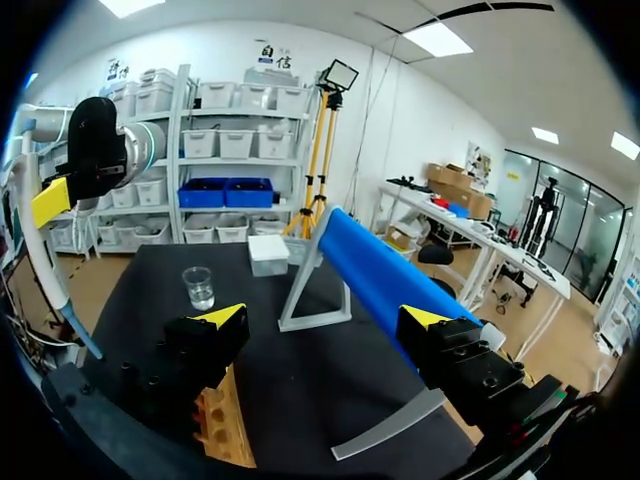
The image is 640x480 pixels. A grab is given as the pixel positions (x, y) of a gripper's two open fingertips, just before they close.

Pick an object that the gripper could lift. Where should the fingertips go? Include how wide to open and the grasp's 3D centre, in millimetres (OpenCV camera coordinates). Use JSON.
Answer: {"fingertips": [[181, 288], [216, 281]], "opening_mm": 88, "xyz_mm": [-280, 114, 402]}

